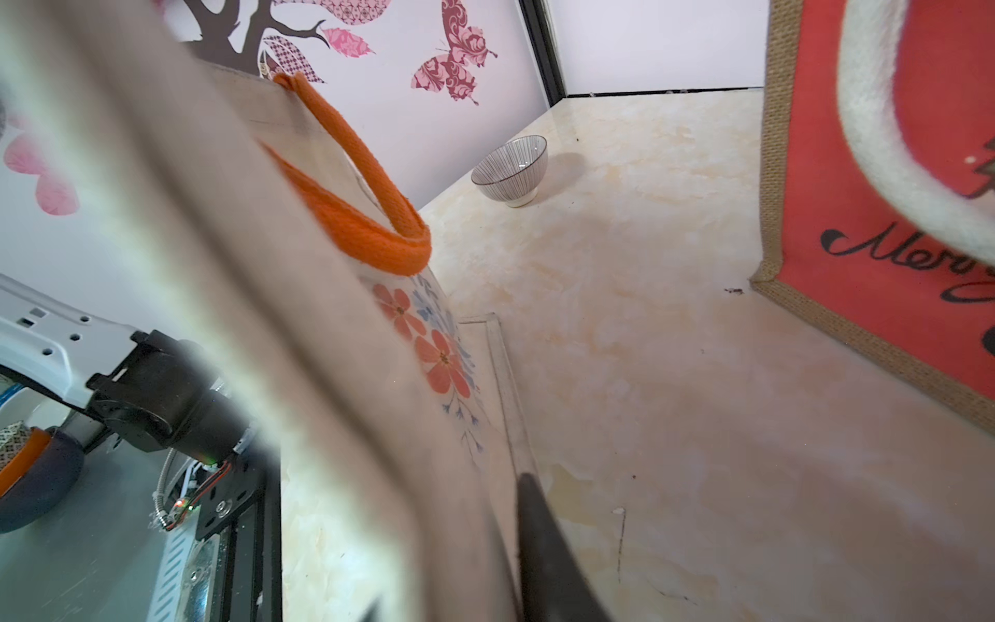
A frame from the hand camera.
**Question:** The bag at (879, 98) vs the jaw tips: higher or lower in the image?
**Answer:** higher

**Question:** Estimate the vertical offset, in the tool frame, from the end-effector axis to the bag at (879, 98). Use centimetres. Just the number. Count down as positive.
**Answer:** -9.2

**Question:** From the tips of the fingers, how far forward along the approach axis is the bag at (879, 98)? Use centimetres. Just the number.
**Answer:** 8.6

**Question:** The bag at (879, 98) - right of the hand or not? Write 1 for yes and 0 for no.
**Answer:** 1

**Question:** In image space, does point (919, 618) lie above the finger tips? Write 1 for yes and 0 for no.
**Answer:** 0

